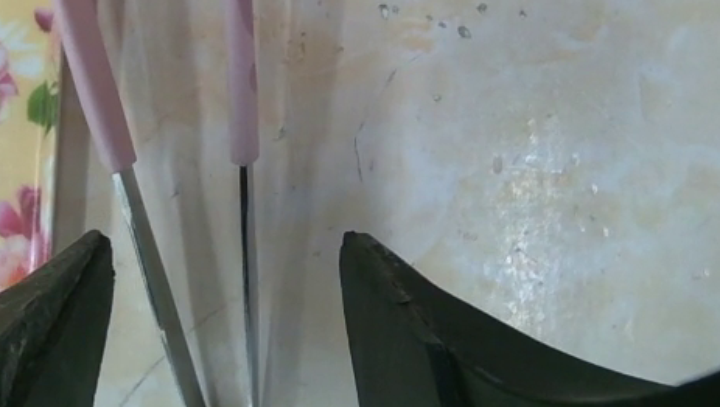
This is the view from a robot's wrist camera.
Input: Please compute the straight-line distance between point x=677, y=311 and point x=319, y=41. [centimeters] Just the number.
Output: 11.5
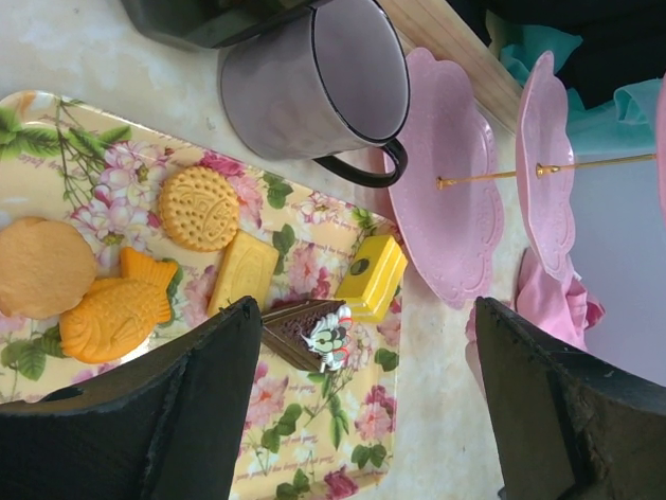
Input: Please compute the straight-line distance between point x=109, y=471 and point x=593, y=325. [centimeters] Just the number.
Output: 79.1
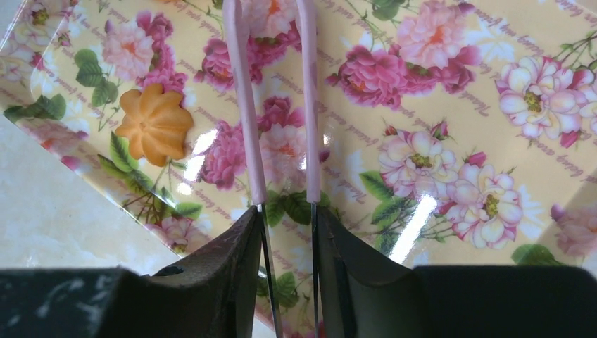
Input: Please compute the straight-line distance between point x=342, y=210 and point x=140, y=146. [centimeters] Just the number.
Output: 11.5
